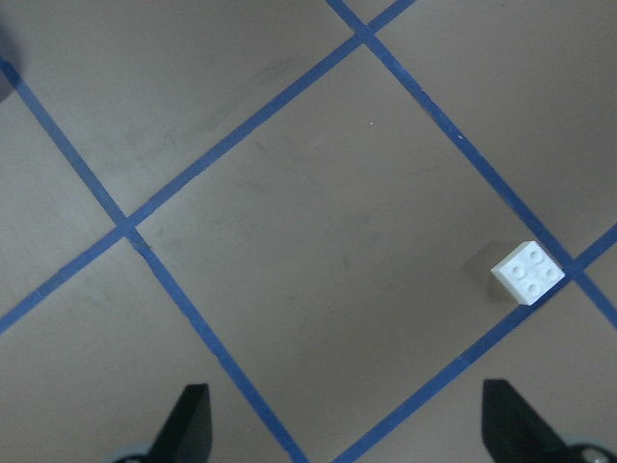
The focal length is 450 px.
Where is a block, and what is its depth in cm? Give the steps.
Location: (527, 272)
Edges: (510, 252), (545, 292)
Apparent span = sqrt((545 - 510)**2 + (292 - 252)**2) = 53 px
True span ~ 3.5 cm
Depth = focal length * true span / apparent span = 450 * 3.5 / 53 = 29.7 cm
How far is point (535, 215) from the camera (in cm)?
33.1
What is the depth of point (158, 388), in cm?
33.6
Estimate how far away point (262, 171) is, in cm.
34.7
